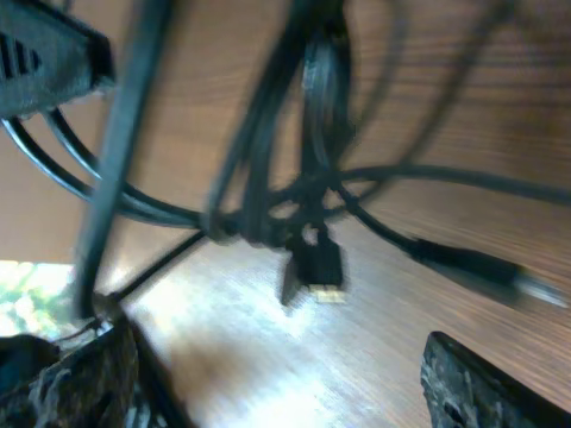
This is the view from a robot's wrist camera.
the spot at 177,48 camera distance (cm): 55.9
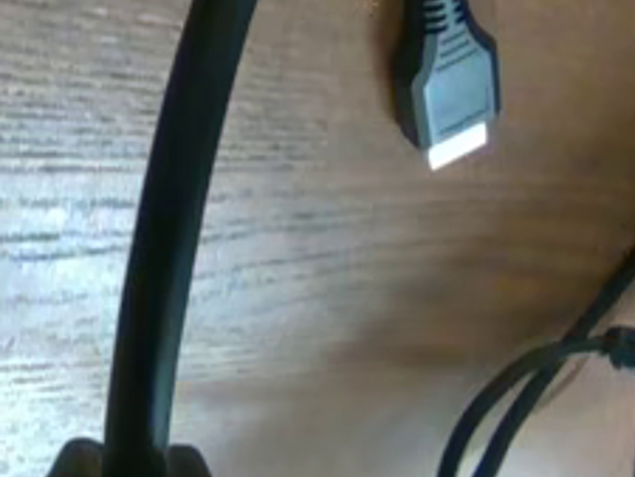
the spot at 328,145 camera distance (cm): 19.6
